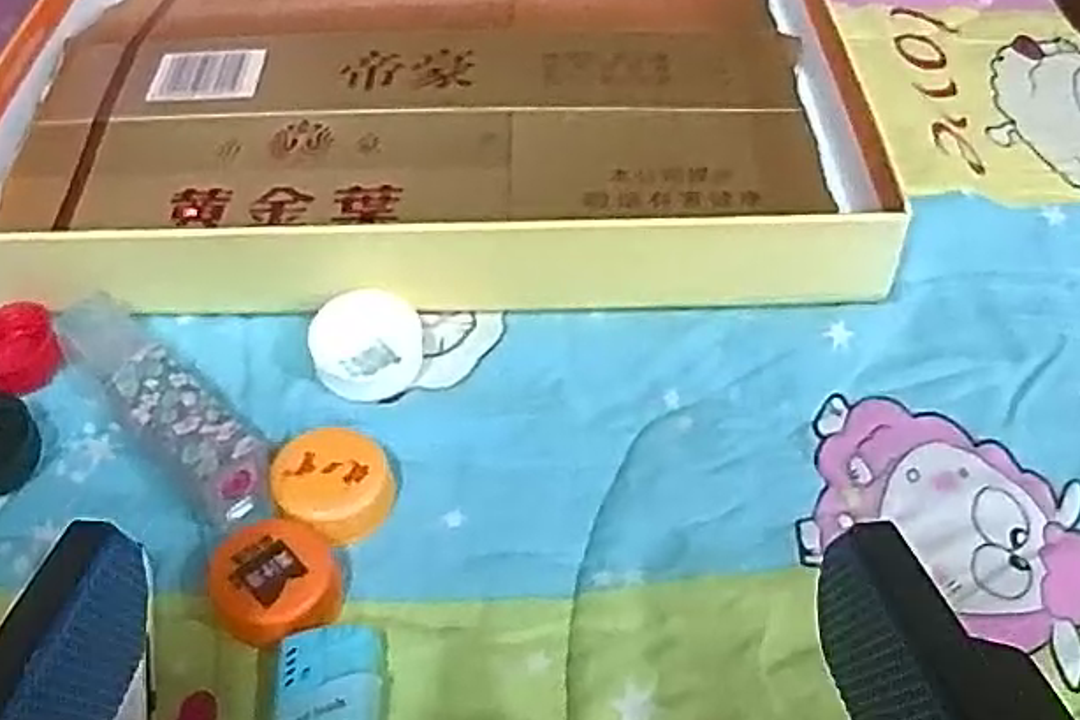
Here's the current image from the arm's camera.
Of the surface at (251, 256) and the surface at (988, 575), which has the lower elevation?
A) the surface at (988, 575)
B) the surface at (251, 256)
A
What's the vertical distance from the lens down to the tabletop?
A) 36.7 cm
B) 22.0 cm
B
